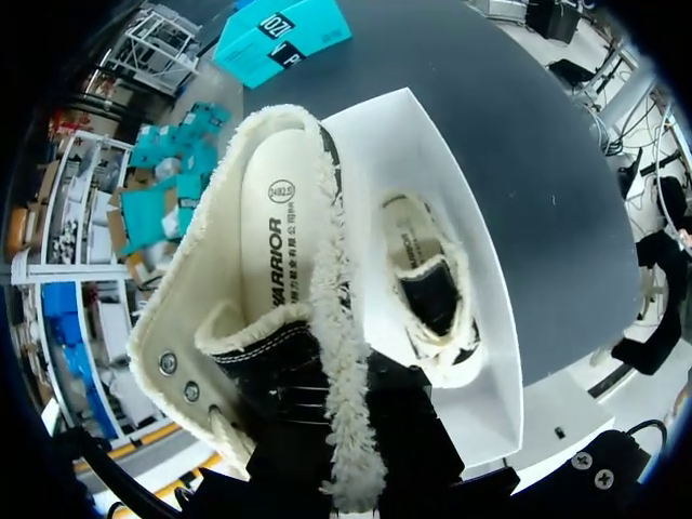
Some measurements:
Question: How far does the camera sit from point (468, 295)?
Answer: 188mm

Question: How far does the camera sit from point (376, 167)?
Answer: 302mm

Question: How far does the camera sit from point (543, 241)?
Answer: 239mm

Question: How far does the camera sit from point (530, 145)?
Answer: 237mm

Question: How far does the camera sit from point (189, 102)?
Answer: 1176mm

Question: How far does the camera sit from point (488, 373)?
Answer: 256mm

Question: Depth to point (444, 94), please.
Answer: 278mm

